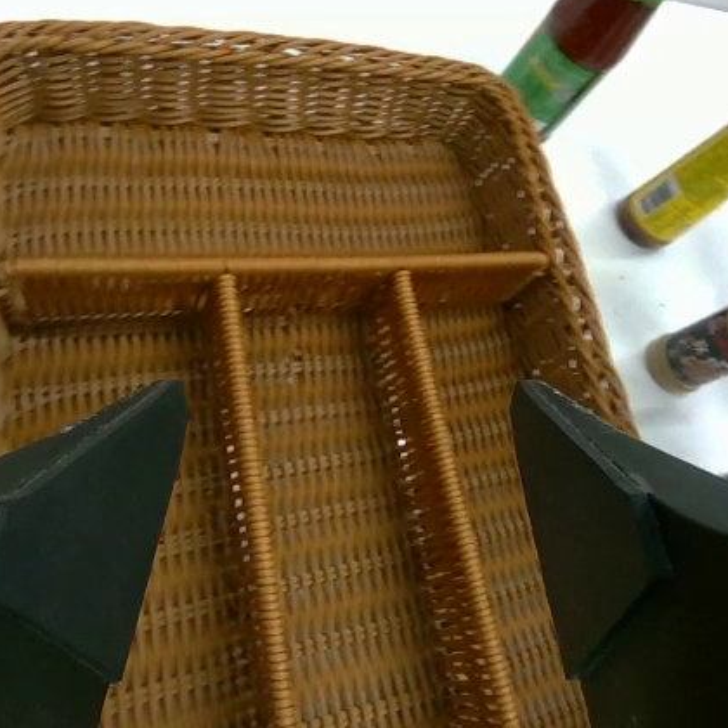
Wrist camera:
Question: What is the remaining forward travel for the fingers to reach the tray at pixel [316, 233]?
Answer: 192 millimeters

Question: Should the jaws be shifted right to match up with the red sauce bottle? Write 1 for yes and 0 for no.
Answer: 1

Question: Can you see if the tray is left of the fingertips? Write 1 for yes and 0 for no.
Answer: 1

Question: Depth to the red sauce bottle, please.
Answer: 372 millimeters

